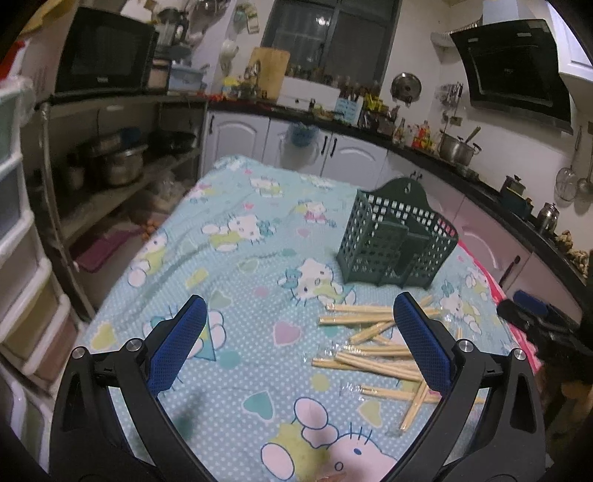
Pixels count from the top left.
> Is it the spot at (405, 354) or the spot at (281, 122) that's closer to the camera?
The spot at (405, 354) is the nearer one.
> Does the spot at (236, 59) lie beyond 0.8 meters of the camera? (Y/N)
Y
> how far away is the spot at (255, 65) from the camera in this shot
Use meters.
Roughly 1.28 meters.
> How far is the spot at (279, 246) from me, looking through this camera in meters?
0.37 meters.
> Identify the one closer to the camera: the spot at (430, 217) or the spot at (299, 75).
The spot at (430, 217) sits closer.
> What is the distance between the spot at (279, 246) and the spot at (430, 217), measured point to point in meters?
0.27 meters or so.
